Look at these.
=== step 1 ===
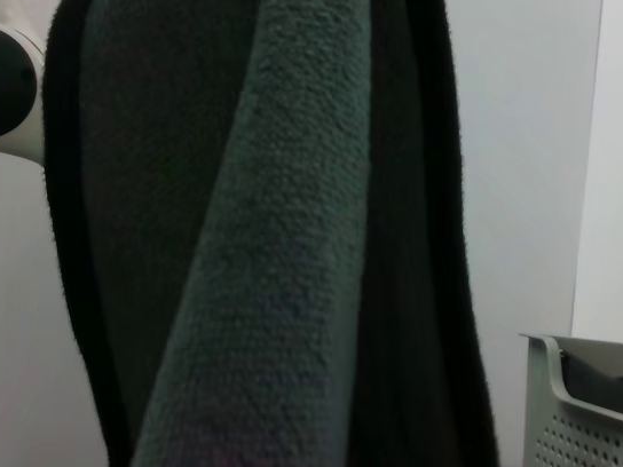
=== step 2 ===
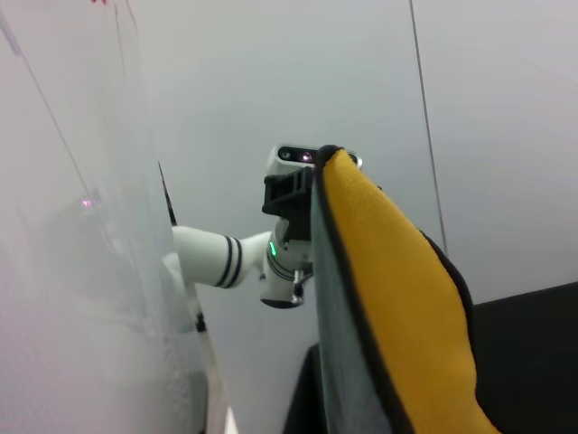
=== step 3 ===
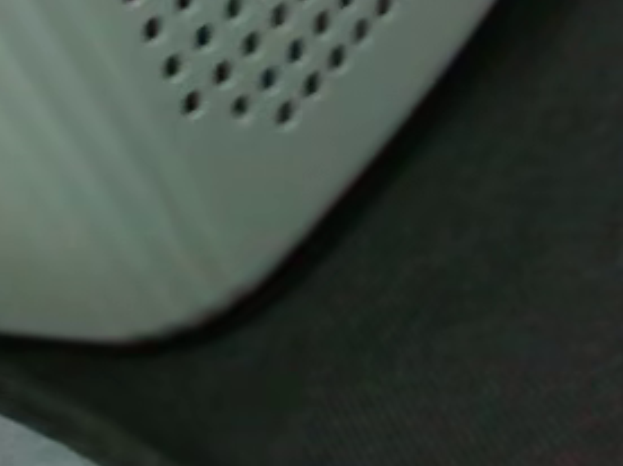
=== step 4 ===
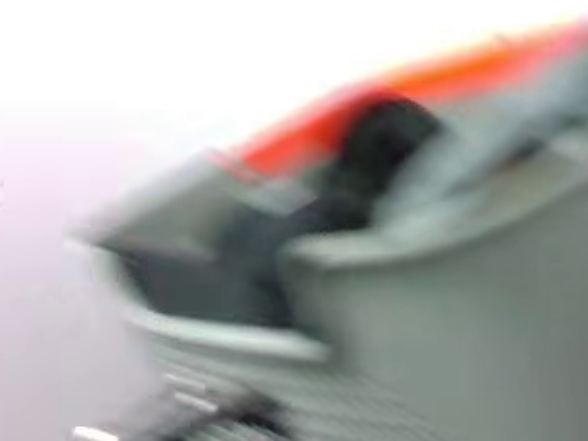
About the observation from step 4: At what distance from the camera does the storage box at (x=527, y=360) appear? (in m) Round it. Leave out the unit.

0.34

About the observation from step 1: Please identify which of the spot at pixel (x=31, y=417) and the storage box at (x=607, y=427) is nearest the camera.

storage box at (x=607, y=427)

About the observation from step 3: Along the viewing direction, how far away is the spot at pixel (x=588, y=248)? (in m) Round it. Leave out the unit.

0.30

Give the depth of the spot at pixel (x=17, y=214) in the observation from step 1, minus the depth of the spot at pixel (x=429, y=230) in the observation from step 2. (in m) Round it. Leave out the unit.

-0.17

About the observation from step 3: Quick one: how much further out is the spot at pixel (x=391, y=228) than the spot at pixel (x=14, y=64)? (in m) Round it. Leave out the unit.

0.06

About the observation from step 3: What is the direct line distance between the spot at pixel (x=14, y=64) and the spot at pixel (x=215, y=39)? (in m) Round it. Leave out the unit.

0.05

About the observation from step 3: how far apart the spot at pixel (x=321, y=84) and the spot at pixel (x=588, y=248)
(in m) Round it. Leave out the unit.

0.07

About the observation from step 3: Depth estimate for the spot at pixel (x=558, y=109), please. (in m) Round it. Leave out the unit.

0.34

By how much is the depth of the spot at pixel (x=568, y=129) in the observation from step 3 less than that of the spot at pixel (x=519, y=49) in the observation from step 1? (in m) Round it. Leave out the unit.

0.53

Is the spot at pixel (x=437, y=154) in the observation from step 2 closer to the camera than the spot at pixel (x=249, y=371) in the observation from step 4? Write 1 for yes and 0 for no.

0

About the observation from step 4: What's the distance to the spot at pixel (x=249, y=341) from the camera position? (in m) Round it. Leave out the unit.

0.47

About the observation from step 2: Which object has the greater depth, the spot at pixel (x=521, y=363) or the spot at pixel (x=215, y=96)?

spot at pixel (x=215, y=96)

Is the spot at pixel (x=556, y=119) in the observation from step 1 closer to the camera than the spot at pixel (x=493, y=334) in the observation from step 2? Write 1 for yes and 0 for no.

0

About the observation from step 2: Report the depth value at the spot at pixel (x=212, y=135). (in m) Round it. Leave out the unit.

0.83

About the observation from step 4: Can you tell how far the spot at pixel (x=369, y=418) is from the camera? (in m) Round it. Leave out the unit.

0.42

